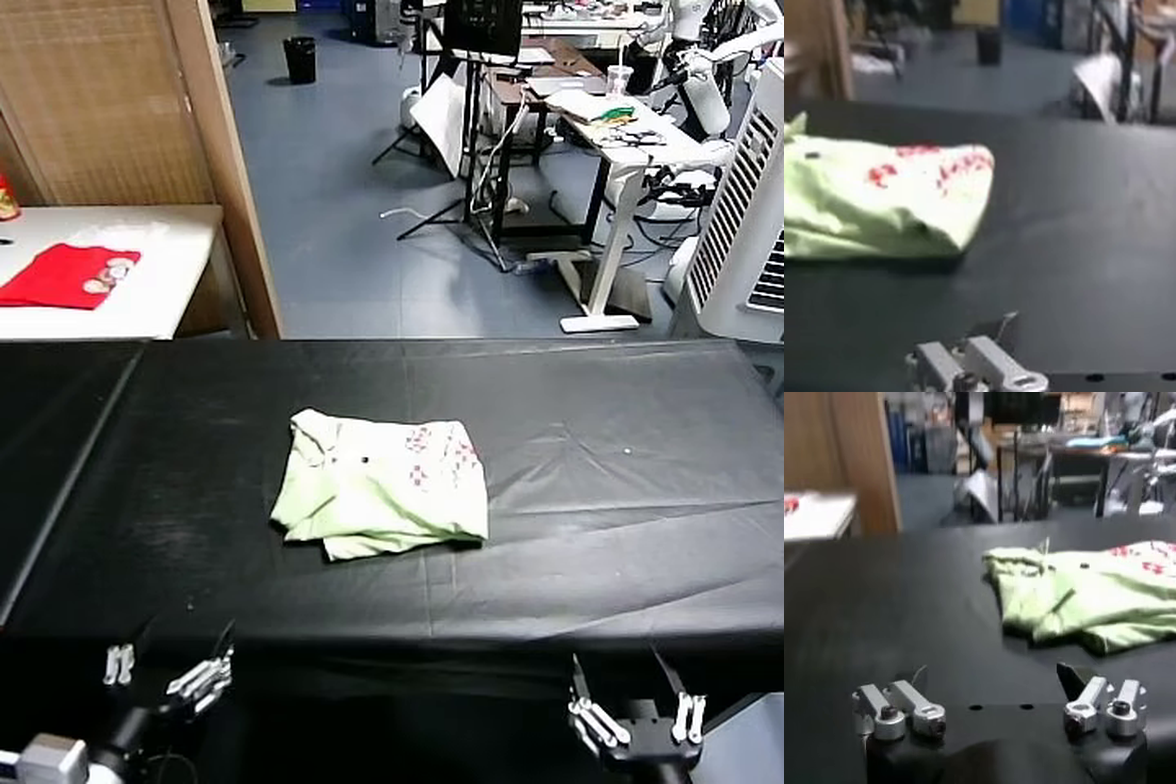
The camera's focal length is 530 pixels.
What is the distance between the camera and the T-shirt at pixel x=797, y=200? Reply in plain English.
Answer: Its depth is about 0.5 metres.
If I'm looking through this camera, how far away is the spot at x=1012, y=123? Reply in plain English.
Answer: 0.8 metres, roughly.
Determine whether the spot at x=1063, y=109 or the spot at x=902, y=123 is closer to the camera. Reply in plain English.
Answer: Going with the spot at x=902, y=123.
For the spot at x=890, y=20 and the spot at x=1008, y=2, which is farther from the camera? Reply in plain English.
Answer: The spot at x=1008, y=2, by depth.
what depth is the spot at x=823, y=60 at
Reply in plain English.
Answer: About 1.5 metres.
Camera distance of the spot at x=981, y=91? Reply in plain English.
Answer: Estimated at 4.3 metres.
